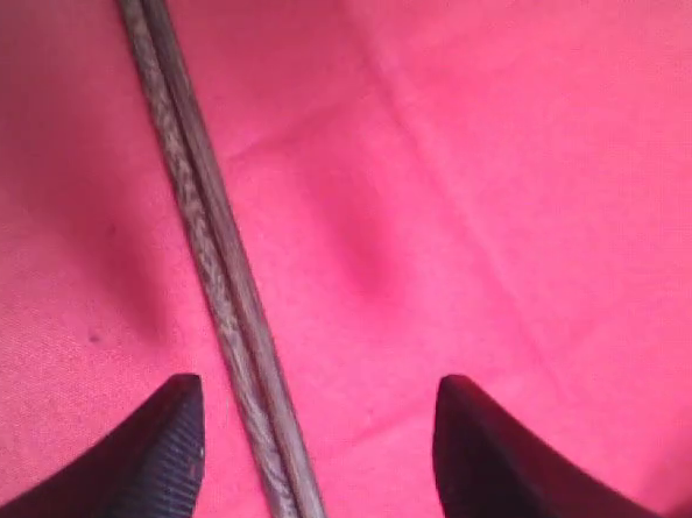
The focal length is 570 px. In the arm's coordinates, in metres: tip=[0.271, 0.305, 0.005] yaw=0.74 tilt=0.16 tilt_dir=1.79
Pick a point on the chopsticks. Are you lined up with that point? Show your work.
Chopsticks: at (216, 268)
Going straight down, the gripper lands at: (316, 382)
Error right in the picture ~ -0.024 m
Error up in the picture ~ 0.027 m
Picture right, in the arm's axes = (cos(yaw), sin(yaw)) = (cos(0.74), sin(0.74)) = (0.738, 0.674)
Picture up, in the arm's axes = (-sin(yaw), cos(yaw)) = (-0.674, 0.738)
Move = error right * picture right + error up * picture up = -0.024 * (0.738, 0.674) + 0.027 * (-0.674, 0.738) = (-0.036, 0.004) m
New position = tip + move = (0.271, 0.305) + (-0.036, 0.004) = (0.235, 0.309) m
Distance to move = sqrt((-0.036)**2 + 0.004**2) = 0.036 m
Lined up (within 0.02 m)? 0.036 >= 0.02, so no
